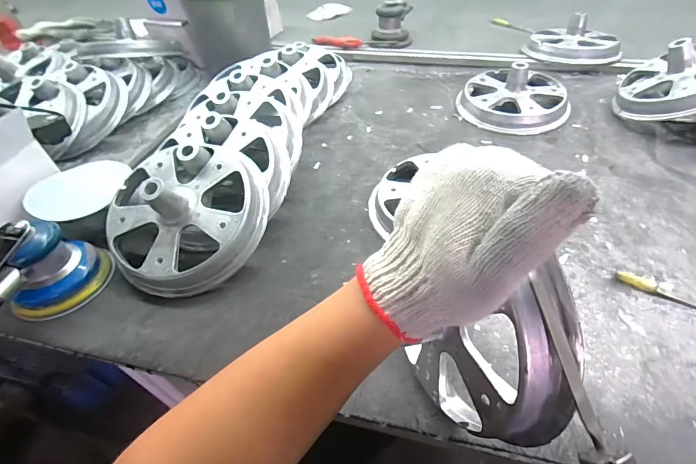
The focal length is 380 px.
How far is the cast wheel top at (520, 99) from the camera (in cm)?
71.6
